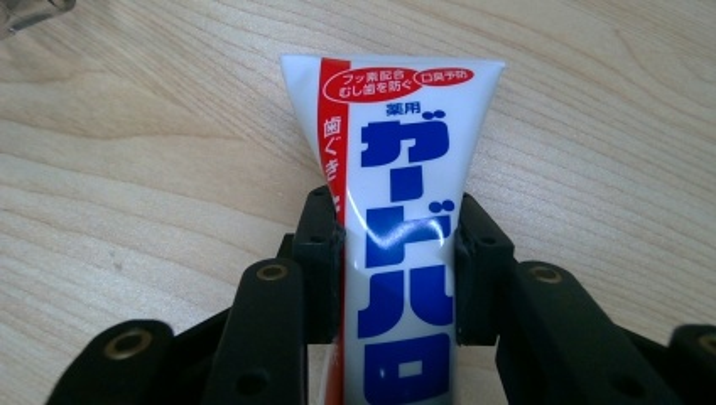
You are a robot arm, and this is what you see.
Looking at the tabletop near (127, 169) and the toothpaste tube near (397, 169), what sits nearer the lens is the toothpaste tube.
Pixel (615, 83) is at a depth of 12.6 cm.
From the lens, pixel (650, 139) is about 12.3 cm away.
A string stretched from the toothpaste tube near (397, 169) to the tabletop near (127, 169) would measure 9.3 cm.
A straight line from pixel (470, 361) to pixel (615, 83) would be 10.7 cm long.
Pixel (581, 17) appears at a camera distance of 13.0 cm.
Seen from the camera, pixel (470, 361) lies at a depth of 11.2 cm.
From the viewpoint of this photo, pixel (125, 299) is 11.5 cm away.
